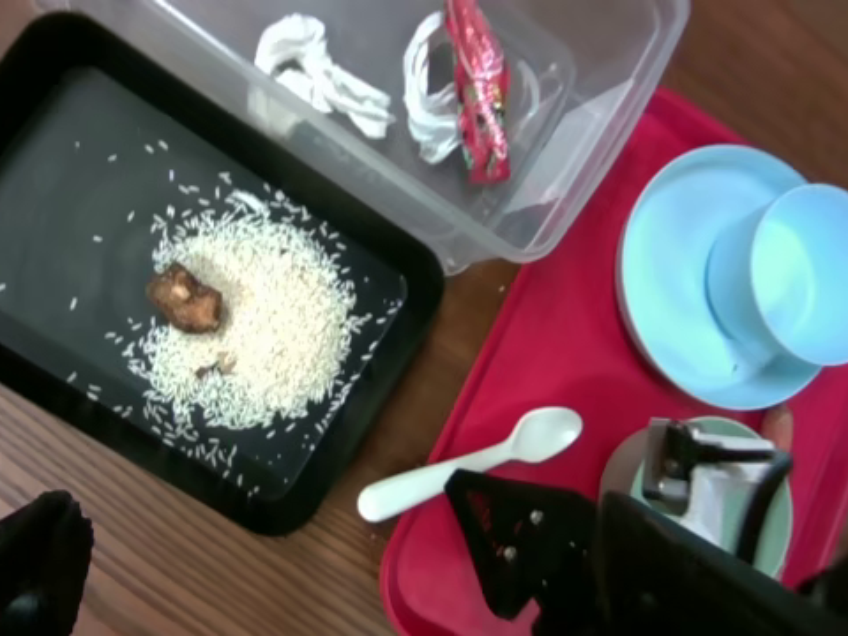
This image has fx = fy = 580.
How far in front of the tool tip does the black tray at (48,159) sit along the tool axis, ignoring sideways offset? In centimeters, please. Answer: Approx. 26.8 cm
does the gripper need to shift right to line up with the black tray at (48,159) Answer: No
